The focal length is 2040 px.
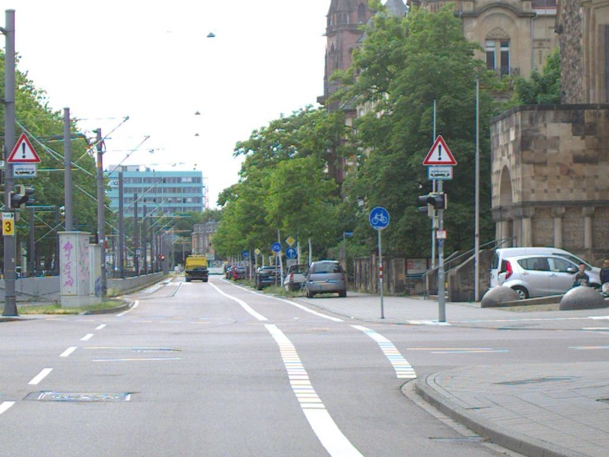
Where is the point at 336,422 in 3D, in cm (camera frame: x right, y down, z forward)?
(31, 188, 1995)

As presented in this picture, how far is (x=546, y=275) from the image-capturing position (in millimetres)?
64382

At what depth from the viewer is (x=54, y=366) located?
2768cm

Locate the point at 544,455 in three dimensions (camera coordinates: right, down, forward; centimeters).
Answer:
(191, 179, 1629)

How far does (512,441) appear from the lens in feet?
58.7

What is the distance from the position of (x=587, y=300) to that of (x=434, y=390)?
106ft

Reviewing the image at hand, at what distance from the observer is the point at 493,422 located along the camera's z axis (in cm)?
1908

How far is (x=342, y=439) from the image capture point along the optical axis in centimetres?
1782

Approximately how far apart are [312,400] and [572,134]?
51.0m

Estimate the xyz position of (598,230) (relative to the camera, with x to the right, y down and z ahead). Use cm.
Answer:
(1040, 8, 7283)

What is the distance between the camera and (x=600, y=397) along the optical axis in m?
20.8

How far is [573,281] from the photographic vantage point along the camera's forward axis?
64.4 meters

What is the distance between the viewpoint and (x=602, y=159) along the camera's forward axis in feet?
238

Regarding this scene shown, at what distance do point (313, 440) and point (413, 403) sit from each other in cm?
482

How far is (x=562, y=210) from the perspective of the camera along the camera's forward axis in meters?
72.8

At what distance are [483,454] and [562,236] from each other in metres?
57.0

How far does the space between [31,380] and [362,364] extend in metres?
5.55

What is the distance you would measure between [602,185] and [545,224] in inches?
94.8
